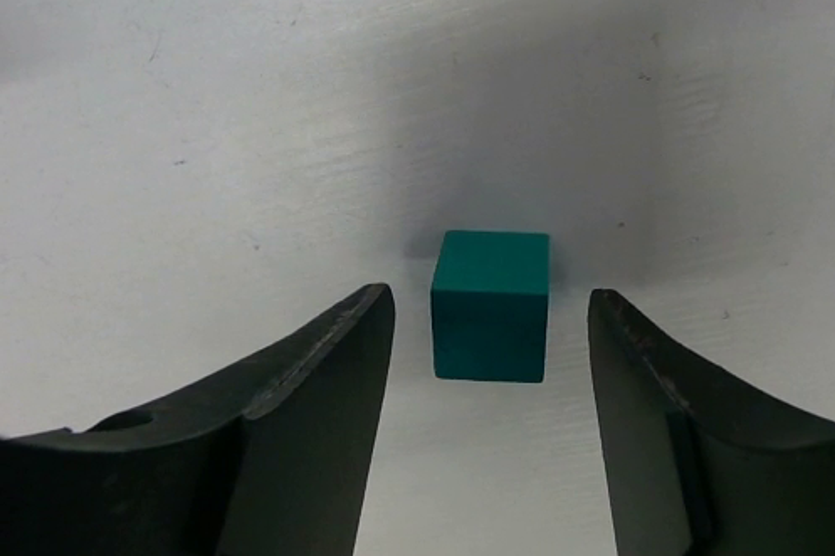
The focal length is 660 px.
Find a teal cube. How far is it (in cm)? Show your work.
Position in the image: (493, 274)
Edge pixels: (490, 232), (490, 380)
Size in pixels = 380 − 232 = 148 px
True size ≈ 3.4 cm
Distance from the camera = focal length × true size / size in pixels = 660 × 3.4 / 148 = 15.2 cm
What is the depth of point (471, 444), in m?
0.192
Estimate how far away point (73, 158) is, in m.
0.149
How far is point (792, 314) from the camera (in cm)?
16.6
